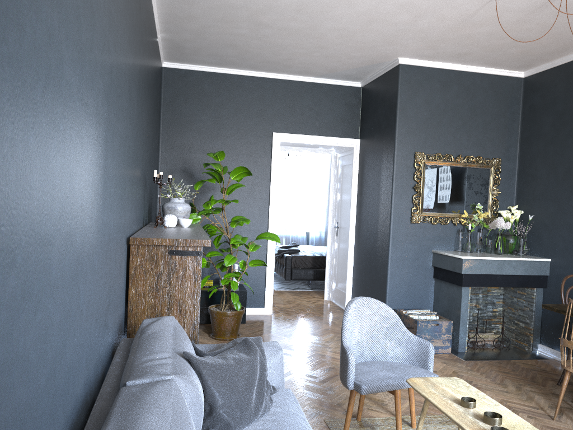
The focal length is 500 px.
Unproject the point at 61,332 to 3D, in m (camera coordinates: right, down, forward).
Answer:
(-0.60, 0.29, 1.32)

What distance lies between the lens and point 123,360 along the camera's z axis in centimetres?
218

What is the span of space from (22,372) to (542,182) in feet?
17.6

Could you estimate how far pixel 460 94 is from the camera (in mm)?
5438

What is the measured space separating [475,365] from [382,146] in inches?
99.1

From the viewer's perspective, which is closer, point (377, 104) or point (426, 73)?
point (426, 73)

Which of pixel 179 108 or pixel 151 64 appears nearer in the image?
pixel 151 64

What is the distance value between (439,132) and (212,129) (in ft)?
8.68

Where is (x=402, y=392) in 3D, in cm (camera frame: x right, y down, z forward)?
(89, 130, 380)

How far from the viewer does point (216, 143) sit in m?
6.04

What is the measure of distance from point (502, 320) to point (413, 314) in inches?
49.7

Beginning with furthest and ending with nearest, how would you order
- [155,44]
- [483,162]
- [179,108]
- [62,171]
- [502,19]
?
[179,108] → [483,162] → [155,44] → [502,19] → [62,171]

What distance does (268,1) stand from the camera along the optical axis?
3.96m

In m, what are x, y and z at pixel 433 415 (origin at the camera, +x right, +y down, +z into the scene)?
(1.01, 1.32, 3.41)

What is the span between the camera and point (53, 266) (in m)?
1.20

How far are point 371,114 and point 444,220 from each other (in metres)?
1.57

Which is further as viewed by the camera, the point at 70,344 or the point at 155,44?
the point at 155,44

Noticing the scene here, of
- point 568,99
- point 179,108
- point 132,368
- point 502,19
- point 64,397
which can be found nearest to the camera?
point 64,397

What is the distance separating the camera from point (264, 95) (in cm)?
614

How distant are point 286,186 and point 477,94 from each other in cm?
580

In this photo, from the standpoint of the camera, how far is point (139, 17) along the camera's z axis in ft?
9.77

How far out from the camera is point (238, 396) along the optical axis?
6.85ft

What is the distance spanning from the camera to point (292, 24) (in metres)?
4.44
